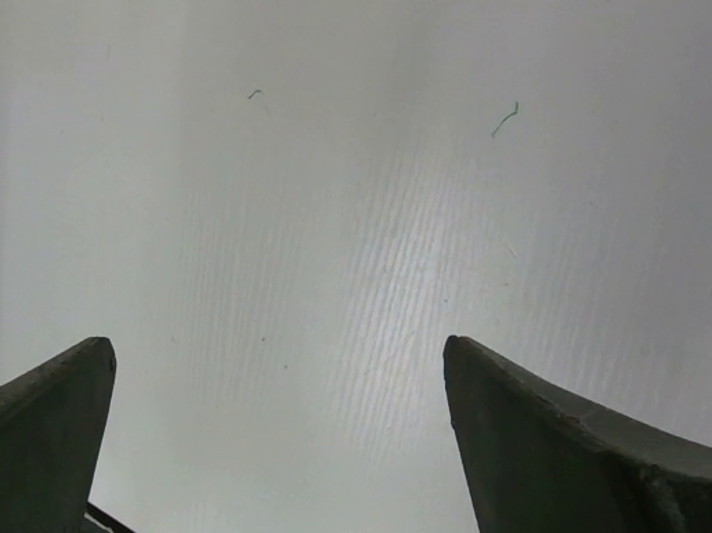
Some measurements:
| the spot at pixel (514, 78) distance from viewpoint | 11 inches. |
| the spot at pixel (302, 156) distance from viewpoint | 13 inches. |
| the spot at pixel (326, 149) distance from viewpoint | 12 inches. |
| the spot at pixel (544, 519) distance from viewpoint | 4 inches. |
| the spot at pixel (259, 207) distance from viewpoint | 13 inches. |
